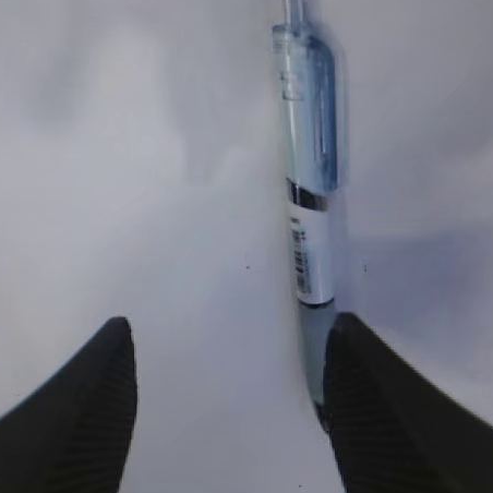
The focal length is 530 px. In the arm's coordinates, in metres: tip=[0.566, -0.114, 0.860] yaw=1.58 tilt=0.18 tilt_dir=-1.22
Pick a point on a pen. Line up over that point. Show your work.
Pen: at (311, 211)
Going straight down, the gripper lands at: (252, 219)
Error right in the image ≈ 0.018 m
Error up in the image ≈ 0.008 m
Image right, in the arm's axes = (cos(yaw), sin(yaw)) = (cos(1.58), sin(1.58)) = (-0.009, 1.000)
Image up, in the arm's axes = (-sin(yaw), cos(yaw)) = (-1.000, -0.009)
Move = error right × image right + error up × image up = 0.018 × (-0.009, 1.000) + 0.008 × (-1.000, -0.009) = (-0.008, 0.018) m
New position = tip + move = (0.566, -0.114) + (-0.008, 0.018) = (0.558, -0.096) m
Distance to move = √((-0.008)² + 0.018²) = 0.01970 m
Lined up before moving (within 0.02 m)? 0.01970 < 0.02, so yes
